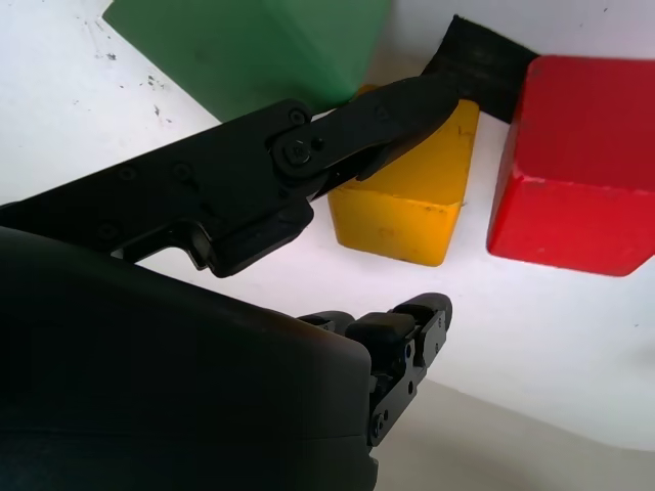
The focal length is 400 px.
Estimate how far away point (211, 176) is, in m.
0.079
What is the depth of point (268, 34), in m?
0.087
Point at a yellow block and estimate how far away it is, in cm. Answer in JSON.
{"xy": [428, 196], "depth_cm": 12.8}
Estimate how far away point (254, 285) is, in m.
0.450
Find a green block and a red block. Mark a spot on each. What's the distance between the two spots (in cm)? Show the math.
Green block: pixel (242, 55), depth ≈ 9.2 cm
Red block: pixel (574, 207), depth ≈ 10.8 cm
Gap across the image ≈ 9.3 cm
Depth gap = 10.8 - 9.2 = 1.6 cm
Total distance = √(gap across the image² + depth gap²) = √(9.3² + 1.6²) = 9.4 cm
